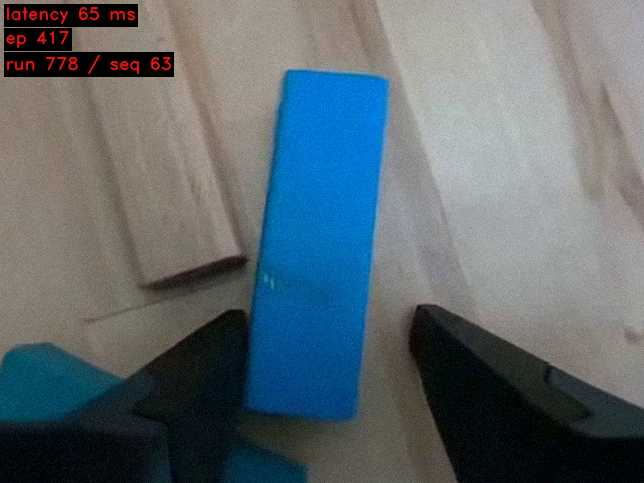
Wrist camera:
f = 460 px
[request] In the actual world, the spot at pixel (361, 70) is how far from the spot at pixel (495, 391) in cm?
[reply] about 7.4 cm
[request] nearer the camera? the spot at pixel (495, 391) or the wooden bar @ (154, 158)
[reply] the spot at pixel (495, 391)
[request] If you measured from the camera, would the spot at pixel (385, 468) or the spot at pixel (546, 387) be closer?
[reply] the spot at pixel (546, 387)
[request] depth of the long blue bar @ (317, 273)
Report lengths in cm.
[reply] about 8.6 cm
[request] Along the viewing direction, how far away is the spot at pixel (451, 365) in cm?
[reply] about 9.0 cm
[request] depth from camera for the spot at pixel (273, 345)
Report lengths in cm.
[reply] about 8.5 cm
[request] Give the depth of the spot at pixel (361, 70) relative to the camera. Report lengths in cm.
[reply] about 10.8 cm
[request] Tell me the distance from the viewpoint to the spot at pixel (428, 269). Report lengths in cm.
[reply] about 10.4 cm
